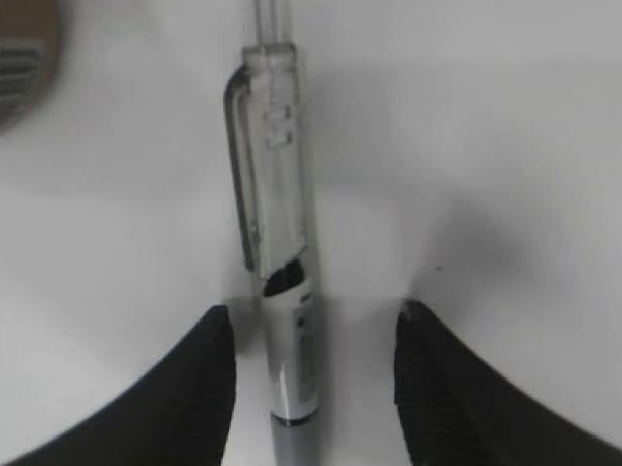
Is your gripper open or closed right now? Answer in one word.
Open
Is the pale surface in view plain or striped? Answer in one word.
Plain
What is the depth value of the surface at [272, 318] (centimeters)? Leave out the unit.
11.2
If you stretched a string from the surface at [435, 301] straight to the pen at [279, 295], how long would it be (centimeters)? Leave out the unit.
3.7
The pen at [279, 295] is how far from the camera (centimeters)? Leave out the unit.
11.0
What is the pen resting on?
The pen is lying on a pale, whitish surface.
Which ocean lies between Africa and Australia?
The Indian Ocean lies between Africa and Australia.
